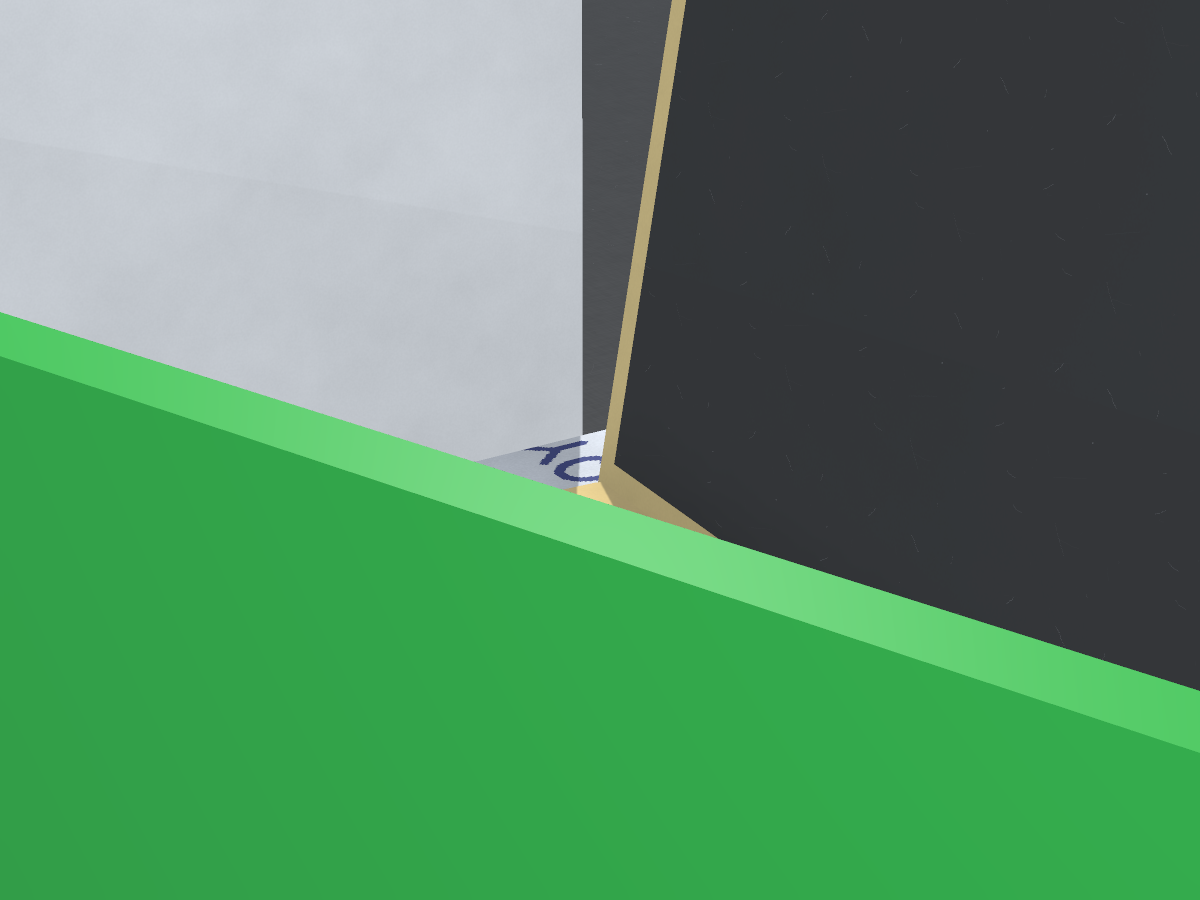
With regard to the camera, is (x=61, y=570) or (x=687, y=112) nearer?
(x=61, y=570)

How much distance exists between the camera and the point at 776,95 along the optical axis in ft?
2.46

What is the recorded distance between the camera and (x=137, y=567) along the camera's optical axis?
362 mm

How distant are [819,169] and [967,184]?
0.07 meters

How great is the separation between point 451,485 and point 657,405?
0.49 metres

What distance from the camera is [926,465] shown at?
69.3 centimetres

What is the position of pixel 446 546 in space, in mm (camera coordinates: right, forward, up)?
(-19, 321, -12)

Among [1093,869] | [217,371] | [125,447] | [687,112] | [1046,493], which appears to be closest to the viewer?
[1093,869]

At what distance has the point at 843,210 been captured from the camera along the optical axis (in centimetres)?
72.2

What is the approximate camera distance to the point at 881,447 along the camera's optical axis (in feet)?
2.33

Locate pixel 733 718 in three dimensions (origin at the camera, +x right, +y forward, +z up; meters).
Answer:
(0.016, 0.300, -0.032)

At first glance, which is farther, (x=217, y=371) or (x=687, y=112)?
(x=217, y=371)

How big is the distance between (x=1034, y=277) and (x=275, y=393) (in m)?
0.33

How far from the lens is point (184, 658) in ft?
1.19

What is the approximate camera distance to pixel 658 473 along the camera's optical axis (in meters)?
0.81

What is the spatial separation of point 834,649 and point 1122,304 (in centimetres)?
35.5

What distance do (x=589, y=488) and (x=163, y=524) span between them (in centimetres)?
49.0

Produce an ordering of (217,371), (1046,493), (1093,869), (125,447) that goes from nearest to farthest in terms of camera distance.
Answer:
1. (1093,869)
2. (125,447)
3. (1046,493)
4. (217,371)

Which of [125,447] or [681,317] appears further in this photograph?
[681,317]

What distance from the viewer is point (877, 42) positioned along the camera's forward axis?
0.71 m

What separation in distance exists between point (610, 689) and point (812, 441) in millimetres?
434

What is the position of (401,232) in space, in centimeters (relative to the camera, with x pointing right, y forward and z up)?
(-6.9, 89.4, 7.6)

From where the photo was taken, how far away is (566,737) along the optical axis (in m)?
0.32
